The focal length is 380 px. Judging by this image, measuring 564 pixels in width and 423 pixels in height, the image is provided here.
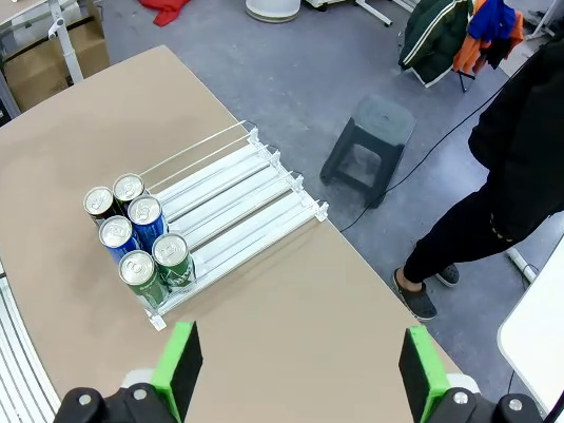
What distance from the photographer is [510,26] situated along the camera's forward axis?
171.3cm

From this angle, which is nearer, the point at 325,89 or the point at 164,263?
the point at 164,263

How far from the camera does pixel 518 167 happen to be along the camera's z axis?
0.722 metres

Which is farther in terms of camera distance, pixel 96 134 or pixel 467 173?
pixel 467 173

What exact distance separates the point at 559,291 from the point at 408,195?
1.221 m

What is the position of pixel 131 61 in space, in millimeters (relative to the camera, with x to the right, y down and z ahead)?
(-406, -405, 914)

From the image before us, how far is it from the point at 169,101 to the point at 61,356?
0.600 meters

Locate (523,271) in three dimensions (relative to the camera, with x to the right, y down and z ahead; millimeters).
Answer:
(1296, 311, 1736)

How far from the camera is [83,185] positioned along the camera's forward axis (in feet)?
2.350

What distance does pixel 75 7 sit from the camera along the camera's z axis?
185.3 centimetres

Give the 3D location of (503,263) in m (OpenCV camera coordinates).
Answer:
(1.191, 0.268, 1.792)

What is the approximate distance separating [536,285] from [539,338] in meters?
0.125

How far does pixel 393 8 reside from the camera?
111.90 inches

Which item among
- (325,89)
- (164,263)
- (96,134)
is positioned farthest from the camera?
(325,89)

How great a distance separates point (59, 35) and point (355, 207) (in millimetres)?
1677

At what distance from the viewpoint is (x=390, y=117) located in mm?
1556

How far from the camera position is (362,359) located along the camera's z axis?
23.68 inches

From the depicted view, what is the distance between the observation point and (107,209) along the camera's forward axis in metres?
0.557

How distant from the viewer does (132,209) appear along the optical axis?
54.3 cm

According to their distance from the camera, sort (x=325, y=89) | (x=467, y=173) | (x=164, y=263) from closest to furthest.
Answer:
(x=164, y=263) < (x=467, y=173) < (x=325, y=89)

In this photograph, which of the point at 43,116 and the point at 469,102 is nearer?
the point at 43,116

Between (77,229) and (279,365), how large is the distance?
0.459 meters

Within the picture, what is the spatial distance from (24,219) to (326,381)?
667mm
